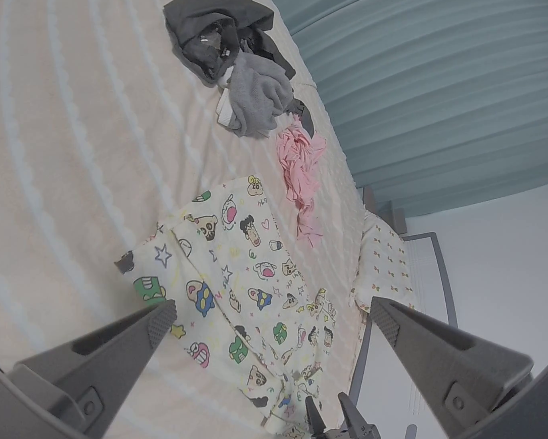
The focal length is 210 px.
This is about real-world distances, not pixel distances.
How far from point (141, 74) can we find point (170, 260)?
11.50 inches

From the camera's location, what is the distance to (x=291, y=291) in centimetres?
47.2

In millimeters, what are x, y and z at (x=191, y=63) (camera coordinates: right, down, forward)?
(-165, -304, 324)

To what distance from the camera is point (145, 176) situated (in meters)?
0.25

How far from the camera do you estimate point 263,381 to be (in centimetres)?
33.0

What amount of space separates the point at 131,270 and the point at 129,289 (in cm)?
2.3

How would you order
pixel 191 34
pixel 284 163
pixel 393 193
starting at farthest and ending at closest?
pixel 393 193
pixel 284 163
pixel 191 34

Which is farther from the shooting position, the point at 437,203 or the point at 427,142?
the point at 437,203

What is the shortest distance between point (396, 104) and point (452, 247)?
103.2cm

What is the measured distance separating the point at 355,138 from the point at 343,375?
1466mm

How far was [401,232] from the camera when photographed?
1.37m

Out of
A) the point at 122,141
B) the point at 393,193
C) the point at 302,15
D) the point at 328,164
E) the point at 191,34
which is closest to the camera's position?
the point at 122,141

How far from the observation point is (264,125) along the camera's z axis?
423 mm

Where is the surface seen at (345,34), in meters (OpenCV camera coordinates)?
(0.485, -1.216, 1.015)

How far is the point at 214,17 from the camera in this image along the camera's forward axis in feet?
0.91

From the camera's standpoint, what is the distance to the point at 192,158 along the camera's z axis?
1.023 ft

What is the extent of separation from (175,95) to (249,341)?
43.4cm

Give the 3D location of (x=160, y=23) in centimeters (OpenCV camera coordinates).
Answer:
(-22.9, -38.6, 27.0)

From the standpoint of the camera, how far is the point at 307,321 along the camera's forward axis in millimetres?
509

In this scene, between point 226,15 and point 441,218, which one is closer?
point 226,15

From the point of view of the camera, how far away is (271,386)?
34.3 cm

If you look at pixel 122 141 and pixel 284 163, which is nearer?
pixel 122 141

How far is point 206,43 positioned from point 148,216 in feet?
1.14
